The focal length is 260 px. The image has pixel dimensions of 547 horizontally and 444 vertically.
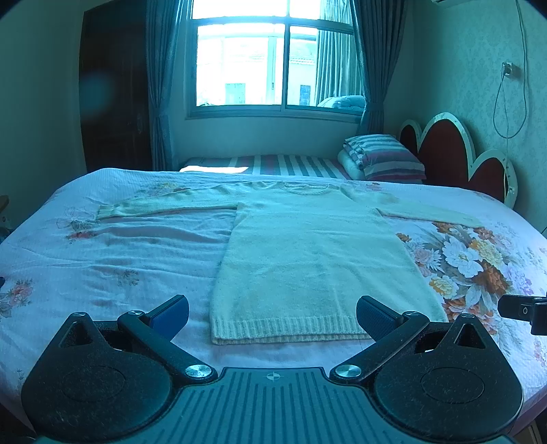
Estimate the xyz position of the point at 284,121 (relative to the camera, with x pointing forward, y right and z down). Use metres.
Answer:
(2.139, 0.089, -1.055)

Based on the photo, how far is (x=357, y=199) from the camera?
0.718 meters

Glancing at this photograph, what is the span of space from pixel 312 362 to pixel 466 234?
599 millimetres

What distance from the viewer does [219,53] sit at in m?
1.862

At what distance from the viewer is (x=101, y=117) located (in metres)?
1.884

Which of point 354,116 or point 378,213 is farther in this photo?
point 354,116

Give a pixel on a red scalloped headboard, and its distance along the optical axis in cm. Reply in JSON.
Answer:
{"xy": [454, 150], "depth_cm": 140.3}

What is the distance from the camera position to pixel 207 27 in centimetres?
168.0

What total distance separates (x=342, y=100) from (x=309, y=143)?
0.567m

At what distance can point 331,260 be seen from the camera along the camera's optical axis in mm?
457

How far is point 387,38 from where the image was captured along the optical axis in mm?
1627

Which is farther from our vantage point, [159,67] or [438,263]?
[159,67]

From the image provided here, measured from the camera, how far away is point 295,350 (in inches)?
11.79

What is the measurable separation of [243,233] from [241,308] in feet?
0.693

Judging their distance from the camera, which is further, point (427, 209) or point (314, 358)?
point (427, 209)

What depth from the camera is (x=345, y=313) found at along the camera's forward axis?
348 millimetres

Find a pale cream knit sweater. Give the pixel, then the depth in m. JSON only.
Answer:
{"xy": [307, 259], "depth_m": 0.460}

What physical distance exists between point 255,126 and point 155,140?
2.949ft

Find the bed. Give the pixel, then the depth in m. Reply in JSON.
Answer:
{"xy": [102, 252], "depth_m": 0.447}

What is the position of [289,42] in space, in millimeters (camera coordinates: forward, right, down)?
(1799, 138, -1753)
